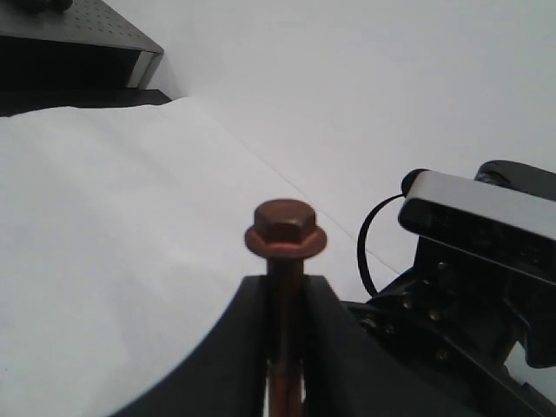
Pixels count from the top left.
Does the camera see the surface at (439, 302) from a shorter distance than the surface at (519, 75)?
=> Yes.
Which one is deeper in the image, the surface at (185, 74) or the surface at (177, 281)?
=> surface at (185, 74)
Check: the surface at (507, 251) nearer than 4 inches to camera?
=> No.
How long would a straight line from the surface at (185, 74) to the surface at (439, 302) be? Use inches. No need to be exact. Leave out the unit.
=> 27
